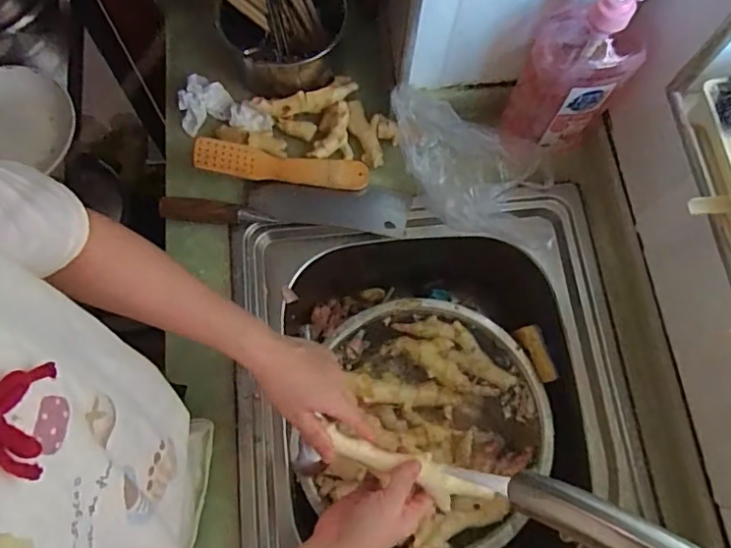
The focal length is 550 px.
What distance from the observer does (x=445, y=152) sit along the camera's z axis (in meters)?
0.653

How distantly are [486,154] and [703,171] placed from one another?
0.690 feet

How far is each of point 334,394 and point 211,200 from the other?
0.301 m

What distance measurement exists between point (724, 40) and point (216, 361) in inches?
22.32

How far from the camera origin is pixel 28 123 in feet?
2.290

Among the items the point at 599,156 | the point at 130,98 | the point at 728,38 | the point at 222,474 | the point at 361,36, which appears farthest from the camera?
the point at 130,98

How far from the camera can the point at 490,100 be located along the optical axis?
0.685 meters

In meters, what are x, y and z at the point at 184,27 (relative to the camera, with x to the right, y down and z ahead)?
(-0.286, -0.388, 0.864)

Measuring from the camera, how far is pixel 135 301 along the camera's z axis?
46.2 centimetres

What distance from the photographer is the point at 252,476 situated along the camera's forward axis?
1.885 feet

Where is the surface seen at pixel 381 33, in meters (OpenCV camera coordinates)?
(0.022, -0.332, 0.761)

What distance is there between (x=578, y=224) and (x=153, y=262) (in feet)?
1.616

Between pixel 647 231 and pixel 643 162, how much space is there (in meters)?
0.075

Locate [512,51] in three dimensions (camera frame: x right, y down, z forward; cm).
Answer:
(16.4, -24.8, 61.6)

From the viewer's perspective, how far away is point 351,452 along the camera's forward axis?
1.652 feet

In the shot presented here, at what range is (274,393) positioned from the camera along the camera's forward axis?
479 millimetres

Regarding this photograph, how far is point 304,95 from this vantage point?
67.5 centimetres

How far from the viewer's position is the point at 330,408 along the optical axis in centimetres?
48.4

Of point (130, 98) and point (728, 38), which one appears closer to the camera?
point (728, 38)

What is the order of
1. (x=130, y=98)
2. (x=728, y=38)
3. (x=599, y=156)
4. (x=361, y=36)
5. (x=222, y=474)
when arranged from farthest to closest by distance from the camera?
1. (x=130, y=98)
2. (x=361, y=36)
3. (x=599, y=156)
4. (x=222, y=474)
5. (x=728, y=38)

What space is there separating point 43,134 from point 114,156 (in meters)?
0.513

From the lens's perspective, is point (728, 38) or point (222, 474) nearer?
point (728, 38)

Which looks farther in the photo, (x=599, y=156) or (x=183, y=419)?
(x=599, y=156)
